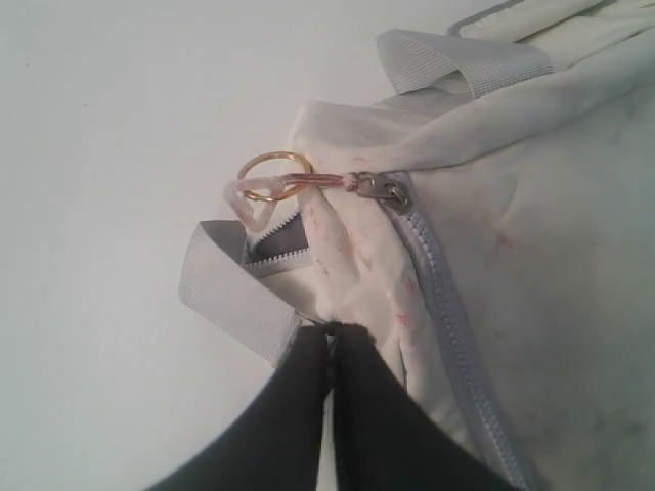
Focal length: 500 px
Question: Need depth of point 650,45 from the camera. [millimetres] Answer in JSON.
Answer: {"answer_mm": 239}

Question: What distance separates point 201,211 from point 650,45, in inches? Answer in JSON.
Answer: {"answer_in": 11.3}

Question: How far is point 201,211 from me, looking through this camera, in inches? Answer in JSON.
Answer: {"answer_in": 14.5}

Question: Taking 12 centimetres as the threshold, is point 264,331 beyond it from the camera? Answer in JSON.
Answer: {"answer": true}

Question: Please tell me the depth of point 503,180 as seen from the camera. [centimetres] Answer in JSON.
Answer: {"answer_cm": 21.7}

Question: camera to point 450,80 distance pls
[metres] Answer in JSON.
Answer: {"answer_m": 0.265}

